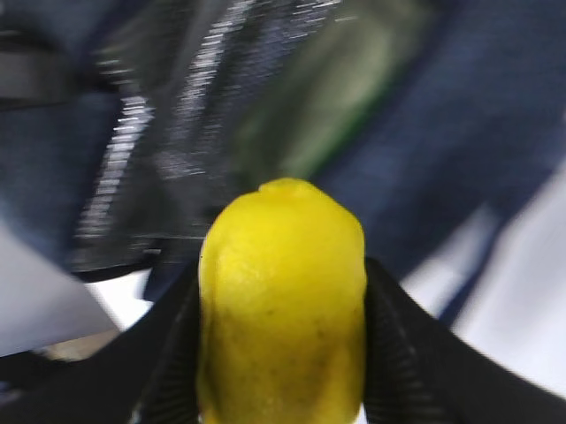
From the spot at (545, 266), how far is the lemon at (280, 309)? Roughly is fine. 0.20 m
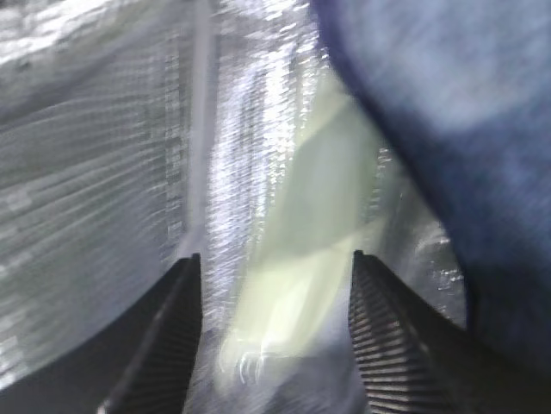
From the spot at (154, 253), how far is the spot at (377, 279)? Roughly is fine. 0.17 m
